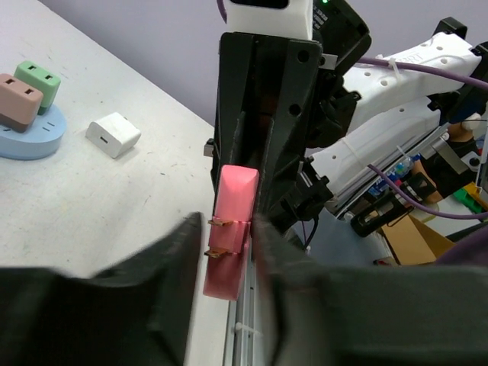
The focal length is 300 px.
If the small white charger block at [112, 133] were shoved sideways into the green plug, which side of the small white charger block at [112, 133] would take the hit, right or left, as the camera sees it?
left
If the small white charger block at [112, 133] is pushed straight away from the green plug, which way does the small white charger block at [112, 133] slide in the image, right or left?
right
